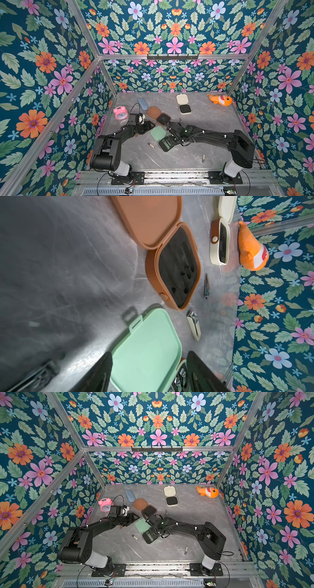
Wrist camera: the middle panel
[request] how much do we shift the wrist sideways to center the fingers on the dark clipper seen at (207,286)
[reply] 143 mm right, more or less.
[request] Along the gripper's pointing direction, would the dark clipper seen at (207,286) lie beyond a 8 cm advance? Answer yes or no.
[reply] yes
